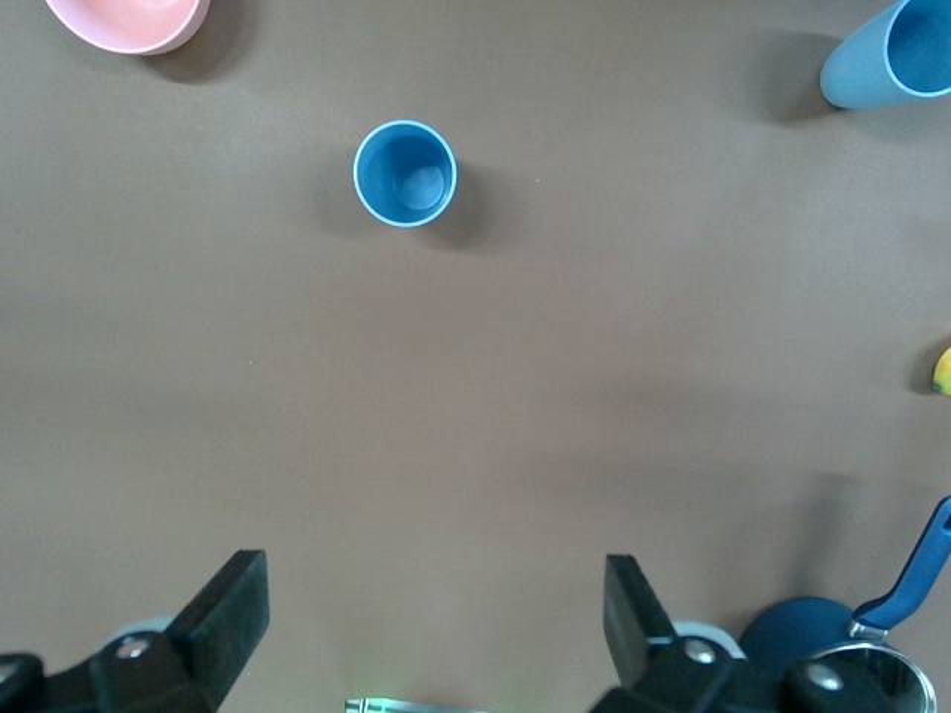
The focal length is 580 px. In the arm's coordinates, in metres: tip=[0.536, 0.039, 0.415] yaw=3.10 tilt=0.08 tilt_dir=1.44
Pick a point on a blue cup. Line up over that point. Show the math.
Blue cup: pixel (404, 164)
Going straight down, the gripper lands at: (467, 335)
Gap right in the picture: about -0.055 m
Gap up in the picture: about 0.164 m
Picture right, in the arm's axes = (cos(yaw), sin(yaw)) = (cos(3.10), sin(3.10)) = (-0.999, 0.042)
Picture up, in the arm's axes = (-sin(yaw), cos(yaw)) = (-0.042, -0.999)
Move = gap right * picture right + gap up * picture up = -0.055 * (-0.999, 0.042) + 0.164 * (-0.042, -0.999) = (0.048, -0.166) m
New position = tip + move = (0.536, 0.039) + (0.048, -0.166) = (0.584, -0.127) m
Distance to move = sqrt(0.048^2 + (-0.166)^2) = 0.173 m
Lined up before moving (within 0.02 m)? 0.173 >= 0.02, so no
